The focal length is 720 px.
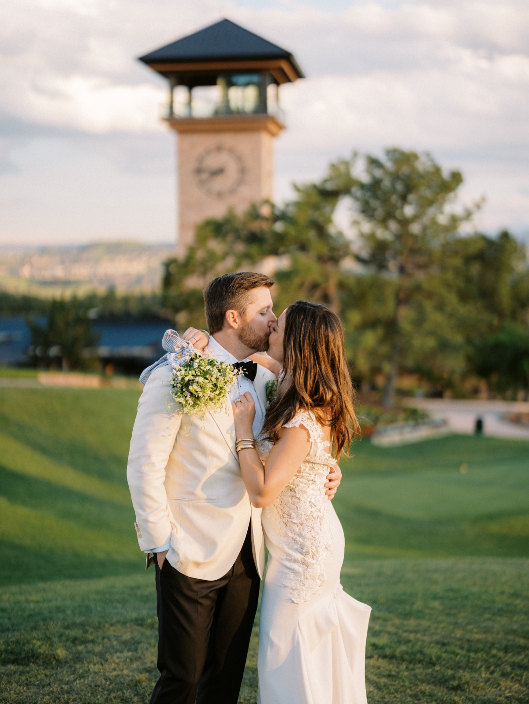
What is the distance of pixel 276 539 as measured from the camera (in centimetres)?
338

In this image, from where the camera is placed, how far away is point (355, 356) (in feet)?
89.9

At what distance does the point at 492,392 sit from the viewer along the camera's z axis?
4375 cm

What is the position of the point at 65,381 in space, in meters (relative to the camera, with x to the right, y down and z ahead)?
(-6.42, 0.96, 23.09)

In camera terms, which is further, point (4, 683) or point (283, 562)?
point (4, 683)

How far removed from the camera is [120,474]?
43.7 ft

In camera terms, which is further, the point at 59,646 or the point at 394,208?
the point at 394,208

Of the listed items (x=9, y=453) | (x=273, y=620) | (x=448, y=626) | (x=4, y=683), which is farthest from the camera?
(x=9, y=453)

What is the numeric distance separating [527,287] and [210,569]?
4641 cm

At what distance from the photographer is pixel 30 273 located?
70938mm

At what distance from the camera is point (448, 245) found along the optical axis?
3006 centimetres

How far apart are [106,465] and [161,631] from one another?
10677 millimetres

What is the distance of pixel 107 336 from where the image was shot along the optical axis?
1602 inches

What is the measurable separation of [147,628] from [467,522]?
840 centimetres

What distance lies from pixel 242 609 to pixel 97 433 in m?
12.0

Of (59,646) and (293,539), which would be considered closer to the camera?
(293,539)

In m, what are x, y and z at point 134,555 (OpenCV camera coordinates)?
(-1.69, 2.65, 9.34)

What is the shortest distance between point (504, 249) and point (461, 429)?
835 inches

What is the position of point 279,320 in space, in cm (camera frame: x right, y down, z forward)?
(7, -15, 335)

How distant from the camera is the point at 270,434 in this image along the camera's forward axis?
3.28 meters

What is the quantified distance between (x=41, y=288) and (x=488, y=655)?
76974 mm

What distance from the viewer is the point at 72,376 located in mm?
23875

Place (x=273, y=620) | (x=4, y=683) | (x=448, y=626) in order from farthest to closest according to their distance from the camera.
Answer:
(x=448, y=626) → (x=4, y=683) → (x=273, y=620)
